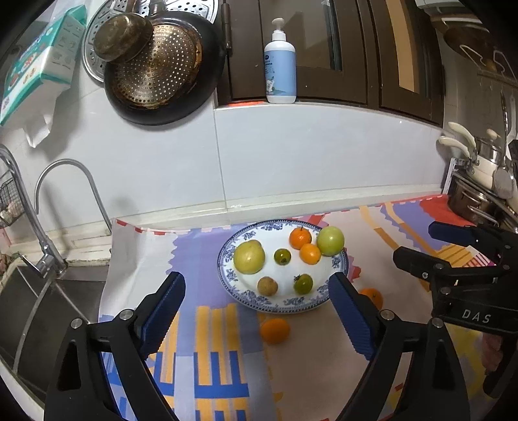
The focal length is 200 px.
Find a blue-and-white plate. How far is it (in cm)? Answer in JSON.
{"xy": [272, 234], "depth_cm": 39.0}
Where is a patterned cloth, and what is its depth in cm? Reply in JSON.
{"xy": [213, 367], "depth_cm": 18.3}
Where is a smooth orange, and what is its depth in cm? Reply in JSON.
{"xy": [301, 235], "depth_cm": 33.9}
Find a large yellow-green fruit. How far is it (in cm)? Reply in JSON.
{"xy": [249, 255], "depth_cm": 29.1}
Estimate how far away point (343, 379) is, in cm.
15.5
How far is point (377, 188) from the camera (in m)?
0.44
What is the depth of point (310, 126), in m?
0.34
